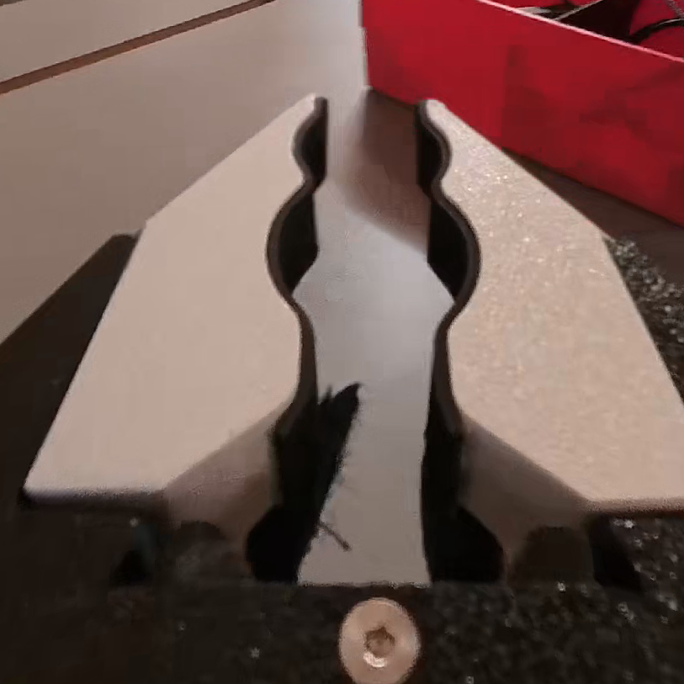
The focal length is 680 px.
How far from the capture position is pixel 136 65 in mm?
525

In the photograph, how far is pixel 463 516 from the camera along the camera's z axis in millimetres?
262

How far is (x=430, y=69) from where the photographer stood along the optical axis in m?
0.45

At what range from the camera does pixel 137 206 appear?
388mm

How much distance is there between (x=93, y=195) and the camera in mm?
395

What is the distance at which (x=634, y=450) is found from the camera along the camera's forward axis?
71mm
